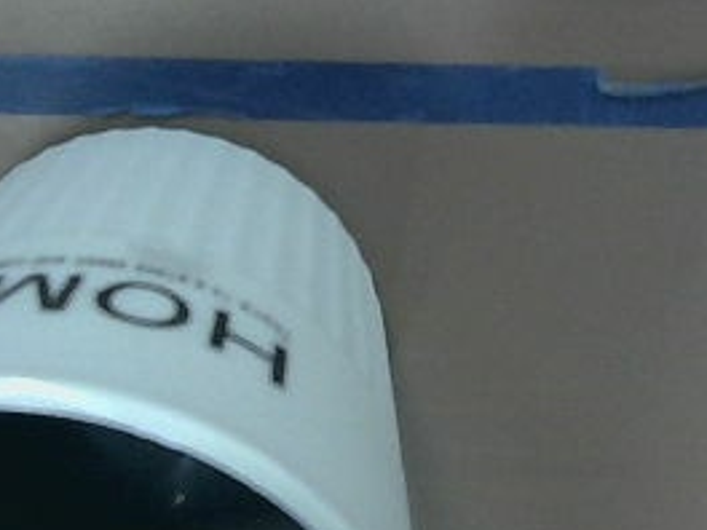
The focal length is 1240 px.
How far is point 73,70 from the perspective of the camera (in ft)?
0.643

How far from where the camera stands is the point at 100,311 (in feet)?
0.425

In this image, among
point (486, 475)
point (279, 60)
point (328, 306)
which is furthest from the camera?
point (486, 475)

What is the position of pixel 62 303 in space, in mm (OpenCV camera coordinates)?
(-31, 4, 130)

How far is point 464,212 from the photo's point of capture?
0.206 m

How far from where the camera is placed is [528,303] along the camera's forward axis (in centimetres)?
21.2

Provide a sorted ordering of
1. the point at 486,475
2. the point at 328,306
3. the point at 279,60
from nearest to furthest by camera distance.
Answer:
the point at 328,306
the point at 279,60
the point at 486,475

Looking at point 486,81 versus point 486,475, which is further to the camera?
point 486,475

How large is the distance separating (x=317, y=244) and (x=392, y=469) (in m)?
0.041

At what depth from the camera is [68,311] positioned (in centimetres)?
12.8

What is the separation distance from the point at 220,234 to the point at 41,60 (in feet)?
0.183

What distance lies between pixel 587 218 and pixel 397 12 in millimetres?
47

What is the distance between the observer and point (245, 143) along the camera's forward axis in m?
0.201

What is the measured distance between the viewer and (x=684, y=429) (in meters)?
0.221

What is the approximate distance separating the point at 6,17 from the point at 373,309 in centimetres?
7.4

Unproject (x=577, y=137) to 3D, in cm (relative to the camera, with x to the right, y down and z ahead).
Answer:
(3.6, -2.1, 20.1)

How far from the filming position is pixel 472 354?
0.215 metres

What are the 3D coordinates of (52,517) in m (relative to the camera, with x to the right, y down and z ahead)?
(-0.051, 0.042, 0.210)

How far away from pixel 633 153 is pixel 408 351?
5.1 cm

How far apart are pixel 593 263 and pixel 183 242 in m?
0.083

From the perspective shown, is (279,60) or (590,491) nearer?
(279,60)

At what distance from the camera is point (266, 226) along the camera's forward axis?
0.563 feet
